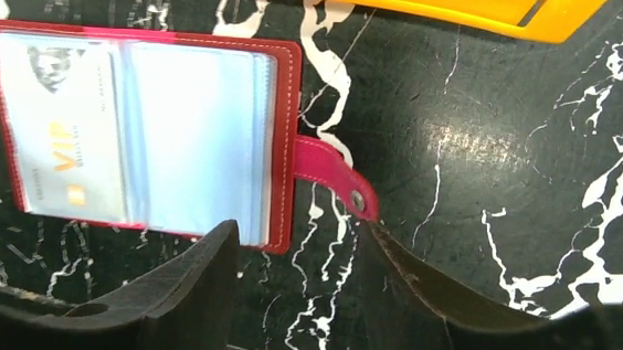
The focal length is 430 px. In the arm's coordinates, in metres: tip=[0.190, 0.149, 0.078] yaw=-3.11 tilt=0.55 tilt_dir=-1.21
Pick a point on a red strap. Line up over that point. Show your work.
Red strap: at (319, 165)
Spot straight below the gripper: (323, 174)
Offset right in the picture ≈ -0.003 m
Offset up in the picture ≈ 0.005 m
Picture right, in the arm's axes = (cos(yaw), sin(yaw)) = (cos(-3.11), sin(-3.11)) = (-1.000, -0.032)
Picture up, in the arm's axes = (-sin(yaw), cos(yaw)) = (0.032, -1.000)
Move = offset right × picture right + offset up × picture up = -0.003 × (-1.000, -0.032) + 0.005 × (0.032, -1.000) = (0.003, -0.005) m
Goal = tip + move = (0.190, 0.149) + (0.003, -0.005) = (0.193, 0.144) m
Length of the move = √(0.003² + (-0.005)²) = 0.006 m
Already lined up (within 0.02 m)? 0.006 < 0.02, so yes
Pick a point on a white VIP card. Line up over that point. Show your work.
White VIP card: at (56, 86)
Spot straight below the gripper: (323, 174)
Offset right in the picture ≈ -0.128 m
Offset up in the picture ≈ 0.039 m
Picture right, in the arm's axes = (cos(yaw), sin(yaw)) = (cos(-3.11), sin(-3.11)) = (-1.000, -0.032)
Picture up, in the arm's axes = (-sin(yaw), cos(yaw)) = (0.032, -1.000)
Move = offset right × picture right + offset up × picture up = -0.128 × (-1.000, -0.032) + 0.039 × (0.032, -1.000) = (0.129, -0.035) m
Goal = tip + move = (0.190, 0.149) + (0.129, -0.035) = (0.319, 0.114) m
Length of the move = √(0.129² + (-0.035)²) = 0.134 m
Already lined up (within 0.02 m)? 0.134 ≥ 0.02, so no
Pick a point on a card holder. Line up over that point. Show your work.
Card holder: at (136, 128)
Spot straight below the gripper: (323, 174)
Offset right in the picture ≈ -0.089 m
Offset up in the picture ≈ 0.020 m
Picture right, in the arm's axes = (cos(yaw), sin(yaw)) = (cos(-3.11), sin(-3.11)) = (-1.000, -0.032)
Picture up, in the arm's axes = (-sin(yaw), cos(yaw)) = (0.032, -1.000)
Move = offset right × picture right + offset up × picture up = -0.089 × (-1.000, -0.032) + 0.020 × (0.032, -1.000) = (0.090, -0.017) m
Goal = tip + move = (0.190, 0.149) + (0.090, -0.017) = (0.280, 0.132) m
Length of the move = √(0.090² + (-0.017)²) = 0.092 m
Already lined up (within 0.02 m)? 0.092 ≥ 0.02, so no
